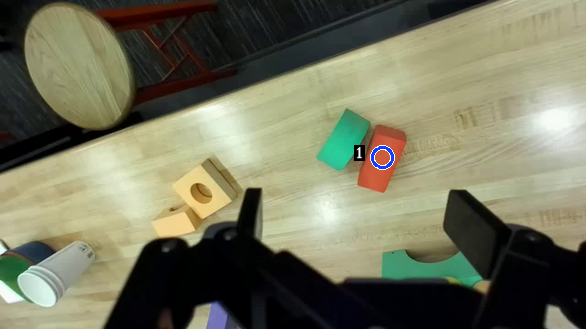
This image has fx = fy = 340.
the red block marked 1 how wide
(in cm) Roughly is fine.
4

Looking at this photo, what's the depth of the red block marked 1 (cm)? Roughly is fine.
41

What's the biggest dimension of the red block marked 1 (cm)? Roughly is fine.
8

